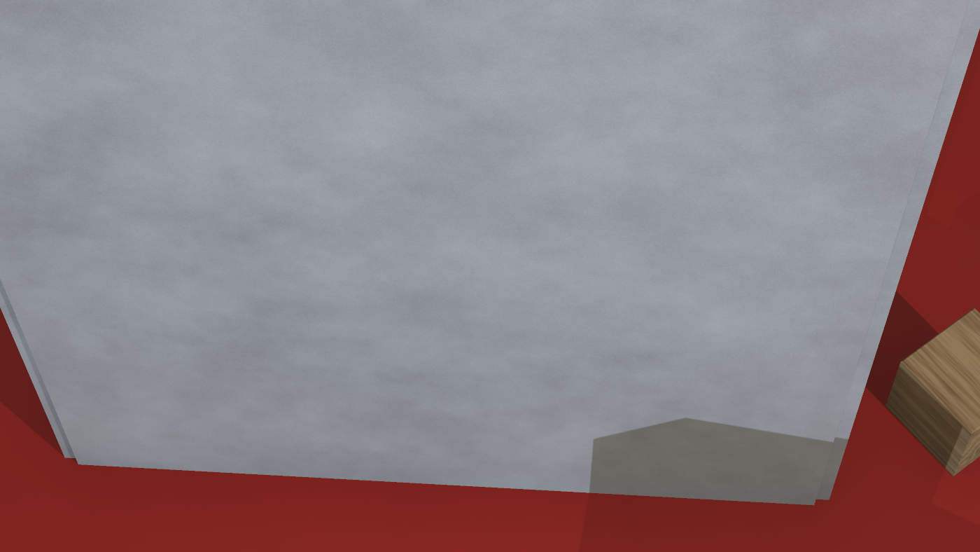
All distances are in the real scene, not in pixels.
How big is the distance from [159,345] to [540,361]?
18.0 centimetres

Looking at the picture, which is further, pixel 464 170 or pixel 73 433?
pixel 73 433

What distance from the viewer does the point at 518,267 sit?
902mm

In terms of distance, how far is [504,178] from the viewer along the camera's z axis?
842 mm

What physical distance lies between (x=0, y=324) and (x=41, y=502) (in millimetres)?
112

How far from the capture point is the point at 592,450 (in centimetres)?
105.4

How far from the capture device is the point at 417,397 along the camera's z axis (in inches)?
39.99

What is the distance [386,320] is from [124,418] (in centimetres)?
18.2

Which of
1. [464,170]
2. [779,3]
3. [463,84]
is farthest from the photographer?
[464,170]

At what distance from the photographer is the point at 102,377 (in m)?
1.019

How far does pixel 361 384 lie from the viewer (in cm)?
100.8

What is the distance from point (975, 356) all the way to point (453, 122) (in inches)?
15.38

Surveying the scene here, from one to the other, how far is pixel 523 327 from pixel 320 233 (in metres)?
0.114

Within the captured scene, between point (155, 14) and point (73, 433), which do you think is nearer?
point (155, 14)

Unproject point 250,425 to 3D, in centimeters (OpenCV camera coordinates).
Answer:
(-12.1, 7.5, 105.5)

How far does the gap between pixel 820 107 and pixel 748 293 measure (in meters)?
0.143

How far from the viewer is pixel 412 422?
1.040 meters

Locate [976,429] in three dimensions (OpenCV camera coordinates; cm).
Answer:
(24.7, 7.7, 105.8)

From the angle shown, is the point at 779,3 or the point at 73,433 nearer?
the point at 779,3

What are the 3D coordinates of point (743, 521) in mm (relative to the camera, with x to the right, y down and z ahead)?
(132, 128, 1090)

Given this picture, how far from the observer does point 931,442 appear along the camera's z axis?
1.100 metres

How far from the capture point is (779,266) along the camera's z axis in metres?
0.887

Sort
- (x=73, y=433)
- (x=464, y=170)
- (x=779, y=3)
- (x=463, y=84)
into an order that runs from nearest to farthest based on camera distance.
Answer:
(x=779, y=3)
(x=463, y=84)
(x=464, y=170)
(x=73, y=433)
